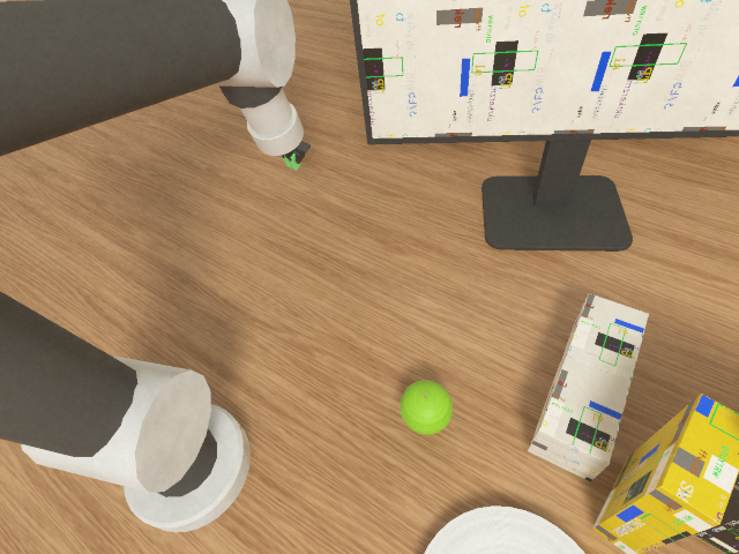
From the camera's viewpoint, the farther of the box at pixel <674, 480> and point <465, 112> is point <465, 112>.
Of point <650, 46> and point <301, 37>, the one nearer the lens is point <650, 46>.
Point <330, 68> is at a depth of 1128 mm.
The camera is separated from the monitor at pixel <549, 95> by 584 mm.
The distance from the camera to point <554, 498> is 488 mm.
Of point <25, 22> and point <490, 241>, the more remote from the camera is point <490, 241>.
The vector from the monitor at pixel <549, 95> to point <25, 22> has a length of 547 mm.
